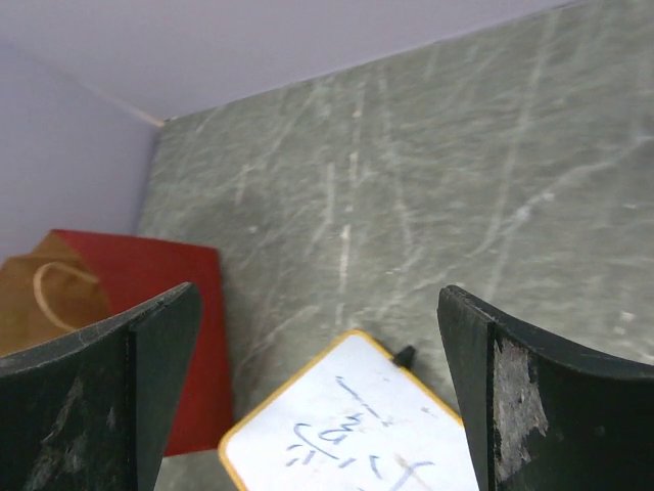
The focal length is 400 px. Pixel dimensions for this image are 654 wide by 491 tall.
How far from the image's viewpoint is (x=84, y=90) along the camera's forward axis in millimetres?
787

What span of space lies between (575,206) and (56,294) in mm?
564

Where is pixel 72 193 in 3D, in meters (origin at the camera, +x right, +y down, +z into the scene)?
(-0.501, -0.093, 0.759)

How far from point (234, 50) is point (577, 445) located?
2.368 ft

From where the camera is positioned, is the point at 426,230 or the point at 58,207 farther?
the point at 58,207

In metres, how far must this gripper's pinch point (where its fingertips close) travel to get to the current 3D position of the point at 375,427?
0.328

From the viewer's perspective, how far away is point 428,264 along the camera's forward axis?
1.656 feet

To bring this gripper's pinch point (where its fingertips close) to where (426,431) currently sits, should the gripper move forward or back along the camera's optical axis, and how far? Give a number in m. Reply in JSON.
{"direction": "forward", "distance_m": 0.263}

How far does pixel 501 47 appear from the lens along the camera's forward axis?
1.744ft

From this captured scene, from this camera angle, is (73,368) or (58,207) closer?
(73,368)

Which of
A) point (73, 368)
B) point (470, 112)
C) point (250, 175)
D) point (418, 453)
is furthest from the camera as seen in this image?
point (250, 175)

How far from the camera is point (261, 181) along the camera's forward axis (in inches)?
27.17

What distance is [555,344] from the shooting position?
0.283 feet

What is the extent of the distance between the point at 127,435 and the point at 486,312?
9.6 cm

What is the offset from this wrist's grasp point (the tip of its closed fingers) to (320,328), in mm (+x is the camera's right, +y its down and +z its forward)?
(-17, 103, 408)

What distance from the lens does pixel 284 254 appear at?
624 mm

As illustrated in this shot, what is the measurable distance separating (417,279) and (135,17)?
0.579m

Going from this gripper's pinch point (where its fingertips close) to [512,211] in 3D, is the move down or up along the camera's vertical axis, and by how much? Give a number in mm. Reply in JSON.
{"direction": "up", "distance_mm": 54}

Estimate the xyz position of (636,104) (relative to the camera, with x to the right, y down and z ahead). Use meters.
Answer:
(0.330, -0.151, 0.435)

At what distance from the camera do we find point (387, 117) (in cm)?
59.5

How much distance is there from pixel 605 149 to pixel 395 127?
10.34 inches

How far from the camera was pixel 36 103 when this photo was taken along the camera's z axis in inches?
28.06

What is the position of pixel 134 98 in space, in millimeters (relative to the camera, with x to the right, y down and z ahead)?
(-418, -299, 830)

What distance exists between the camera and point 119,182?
84.1 cm

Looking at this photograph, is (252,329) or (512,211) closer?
(512,211)

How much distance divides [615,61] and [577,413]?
0.539 m

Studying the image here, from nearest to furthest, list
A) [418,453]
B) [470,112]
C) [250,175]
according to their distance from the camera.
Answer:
[418,453] → [470,112] → [250,175]
